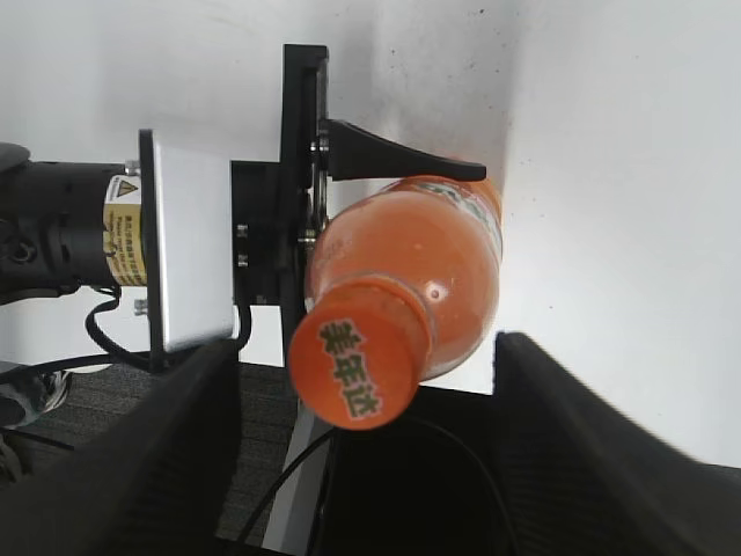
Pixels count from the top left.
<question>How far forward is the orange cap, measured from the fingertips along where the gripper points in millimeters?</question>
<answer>5</answer>
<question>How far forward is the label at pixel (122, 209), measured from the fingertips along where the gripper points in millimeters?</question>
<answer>137</answer>
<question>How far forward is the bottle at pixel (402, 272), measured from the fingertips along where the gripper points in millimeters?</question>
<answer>34</answer>
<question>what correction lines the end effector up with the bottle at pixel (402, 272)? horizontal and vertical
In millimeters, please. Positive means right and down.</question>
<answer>(+10, -8)</answer>
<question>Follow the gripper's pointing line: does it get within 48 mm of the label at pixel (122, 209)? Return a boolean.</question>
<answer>false</answer>
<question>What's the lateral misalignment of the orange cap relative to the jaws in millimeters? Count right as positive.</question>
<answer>-2</answer>
